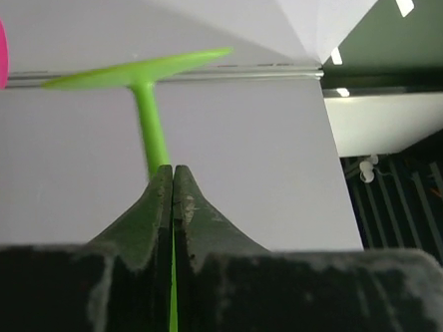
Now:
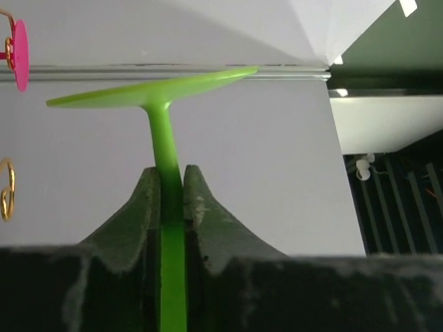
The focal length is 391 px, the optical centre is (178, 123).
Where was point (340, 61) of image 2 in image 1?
[339, 61]
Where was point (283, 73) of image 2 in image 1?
[276, 72]
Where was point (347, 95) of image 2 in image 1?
[348, 95]
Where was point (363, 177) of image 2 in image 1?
[367, 180]
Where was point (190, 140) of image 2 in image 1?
[183, 141]
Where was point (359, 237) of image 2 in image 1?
[358, 238]
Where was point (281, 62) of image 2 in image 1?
[274, 61]
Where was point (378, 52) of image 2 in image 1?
[373, 50]
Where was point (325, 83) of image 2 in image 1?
[319, 81]
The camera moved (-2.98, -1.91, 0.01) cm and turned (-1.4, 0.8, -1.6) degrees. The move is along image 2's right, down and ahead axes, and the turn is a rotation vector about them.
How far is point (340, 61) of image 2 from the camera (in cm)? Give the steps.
Match in image 1: (339, 61)
Lens distortion: small
Corrected for the turn = (339, 61) rotated by (1.4, -0.8, 1.6) degrees = (335, 56)
Shift in x = 335 − 340 = -5 px, too small to triangulate
Depth by eye ≈ 134.9 cm
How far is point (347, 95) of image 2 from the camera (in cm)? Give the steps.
Match in image 1: (348, 95)
Lens distortion: small
Corrected for the turn = (348, 95) rotated by (1.4, -0.8, 1.6) degrees = (343, 90)
Shift in y = 90 − 95 = -5 px, too small to triangulate
Depth by eye ≈ 141.0 cm
